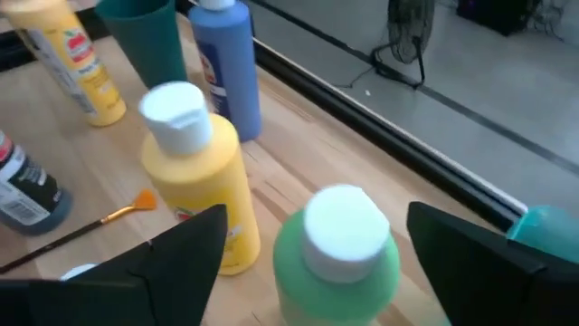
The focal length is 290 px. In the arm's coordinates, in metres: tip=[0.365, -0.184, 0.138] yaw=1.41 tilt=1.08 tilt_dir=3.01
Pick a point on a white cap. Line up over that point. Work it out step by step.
White cap: pixel (346, 225)
Spot straight below the gripper: (323, 212)
Gap right in the picture ≈ 0.006 m
Gap up in the picture ≈ -0.012 m
Picture right, in the arm's axes = (cos(yaw), sin(yaw)) = (cos(1.41), sin(1.41)) = (0.160, 0.987)
Picture up, in the arm's axes = (-sin(yaw), cos(yaw)) = (-0.987, 0.160)
Move = gap right × picture right + gap up × picture up = 0.006 × (0.160, 0.987) + (-0.012) × (-0.987, 0.160) = (0.013, 0.004) m
Goal = tip + move = (0.365, -0.184) + (0.013, 0.004) = (0.378, -0.180) m
Distance to move = √(0.013² + 0.004²) = 0.014 m
Lined up before moving (within 0.02 m)? 0.014 < 0.02, so yes
